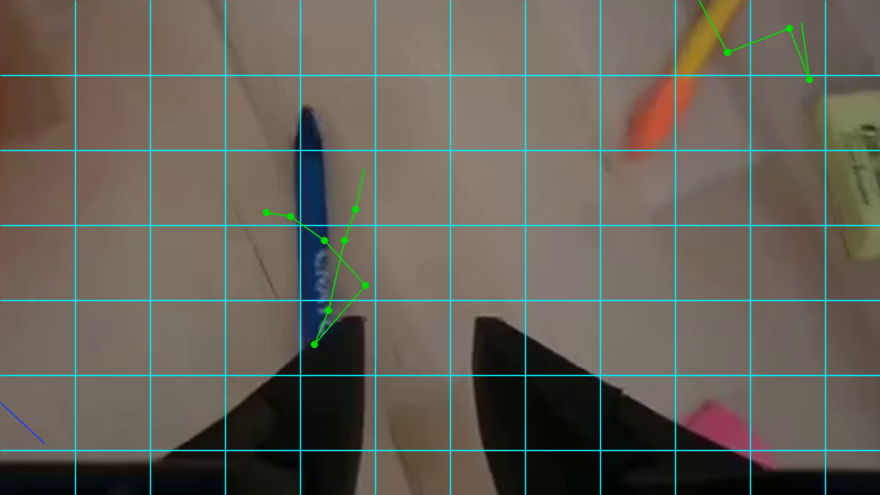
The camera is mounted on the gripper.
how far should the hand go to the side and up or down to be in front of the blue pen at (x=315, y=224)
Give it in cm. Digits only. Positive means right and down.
[-2.6, -0.7]
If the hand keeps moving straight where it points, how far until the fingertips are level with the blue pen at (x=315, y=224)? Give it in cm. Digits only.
5.2
